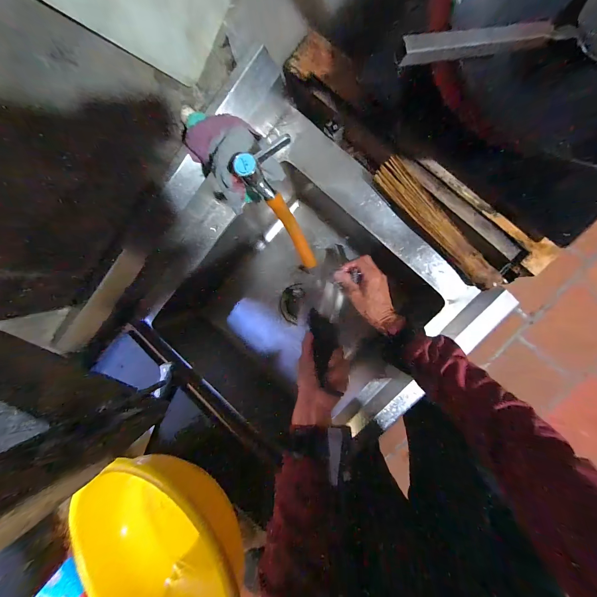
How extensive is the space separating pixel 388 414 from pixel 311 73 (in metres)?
0.622

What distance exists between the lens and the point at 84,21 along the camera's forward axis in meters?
0.236

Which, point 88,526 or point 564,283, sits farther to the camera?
point 564,283

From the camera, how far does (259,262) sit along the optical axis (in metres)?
0.747

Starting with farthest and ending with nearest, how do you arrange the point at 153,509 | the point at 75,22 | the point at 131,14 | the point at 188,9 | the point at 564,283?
the point at 564,283, the point at 153,509, the point at 188,9, the point at 131,14, the point at 75,22

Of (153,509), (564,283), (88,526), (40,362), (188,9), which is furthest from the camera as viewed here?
(564,283)

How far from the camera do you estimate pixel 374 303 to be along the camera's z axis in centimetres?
43.6

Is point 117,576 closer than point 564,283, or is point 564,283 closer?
point 117,576

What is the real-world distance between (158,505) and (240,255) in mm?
576

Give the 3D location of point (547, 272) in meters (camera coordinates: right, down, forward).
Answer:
(1.216, -0.128, 1.298)

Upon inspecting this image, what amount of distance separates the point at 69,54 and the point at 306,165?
336 mm

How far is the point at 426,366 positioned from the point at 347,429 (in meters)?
0.216

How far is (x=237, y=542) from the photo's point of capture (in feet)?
1.354

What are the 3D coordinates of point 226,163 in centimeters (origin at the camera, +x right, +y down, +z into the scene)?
(-9.3, -17.4, 34.4)

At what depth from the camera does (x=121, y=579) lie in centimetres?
47.3

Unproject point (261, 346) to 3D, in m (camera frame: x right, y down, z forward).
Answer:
(-0.105, 0.136, 0.753)

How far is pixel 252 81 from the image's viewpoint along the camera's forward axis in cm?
40.8

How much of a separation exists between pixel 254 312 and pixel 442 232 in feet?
1.662

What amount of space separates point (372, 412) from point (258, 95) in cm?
58.5

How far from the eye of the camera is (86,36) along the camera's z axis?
9.61 inches

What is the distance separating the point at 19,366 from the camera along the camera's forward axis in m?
0.343

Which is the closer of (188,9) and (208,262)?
(188,9)

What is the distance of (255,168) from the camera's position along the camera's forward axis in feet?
1.068
